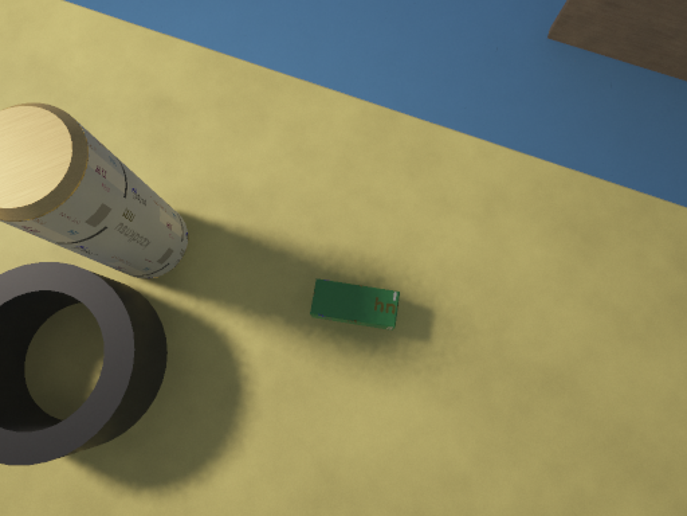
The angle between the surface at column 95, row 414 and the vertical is 90°.
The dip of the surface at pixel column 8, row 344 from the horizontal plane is 90°.
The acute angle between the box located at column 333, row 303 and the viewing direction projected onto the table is 79°.
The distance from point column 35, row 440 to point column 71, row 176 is 15.0 centimetres.
